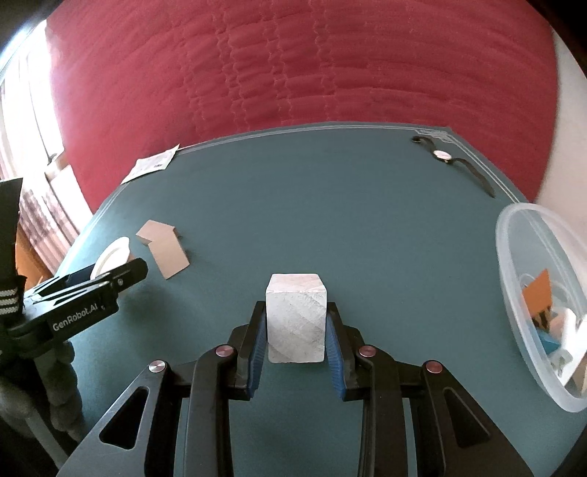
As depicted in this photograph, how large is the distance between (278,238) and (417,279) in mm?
125

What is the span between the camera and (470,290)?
0.139 m

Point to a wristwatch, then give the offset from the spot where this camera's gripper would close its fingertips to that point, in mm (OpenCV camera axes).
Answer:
(442,156), offset (224, -180, 144)

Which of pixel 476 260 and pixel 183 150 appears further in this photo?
pixel 183 150

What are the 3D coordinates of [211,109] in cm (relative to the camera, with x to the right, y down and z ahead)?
(-18.8, -31.3, 41.3)

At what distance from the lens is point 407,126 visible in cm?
38.5

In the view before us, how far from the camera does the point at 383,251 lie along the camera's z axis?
7.10 inches

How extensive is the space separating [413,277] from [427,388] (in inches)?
4.62

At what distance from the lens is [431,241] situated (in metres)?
0.180

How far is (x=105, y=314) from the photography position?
0.100m

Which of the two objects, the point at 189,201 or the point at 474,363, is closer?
the point at 474,363

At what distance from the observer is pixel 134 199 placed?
0.326 m

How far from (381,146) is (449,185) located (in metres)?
0.133

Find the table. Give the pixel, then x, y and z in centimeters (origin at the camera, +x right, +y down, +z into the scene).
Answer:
[330,206], at (3.6, -4.5, 22.9)

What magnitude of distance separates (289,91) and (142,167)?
36.6 cm

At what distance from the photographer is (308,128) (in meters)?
0.404

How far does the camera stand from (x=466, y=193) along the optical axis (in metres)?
0.220

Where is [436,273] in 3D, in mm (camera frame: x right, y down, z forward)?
(113, 19, 157)

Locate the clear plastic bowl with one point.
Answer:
(514, 257)

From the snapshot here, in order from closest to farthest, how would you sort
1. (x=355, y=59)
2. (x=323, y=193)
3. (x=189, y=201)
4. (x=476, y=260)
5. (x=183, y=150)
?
(x=476, y=260) < (x=323, y=193) < (x=189, y=201) < (x=355, y=59) < (x=183, y=150)

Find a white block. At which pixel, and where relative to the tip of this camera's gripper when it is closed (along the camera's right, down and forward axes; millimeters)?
[296, 317], offset (-1, -4, -23)
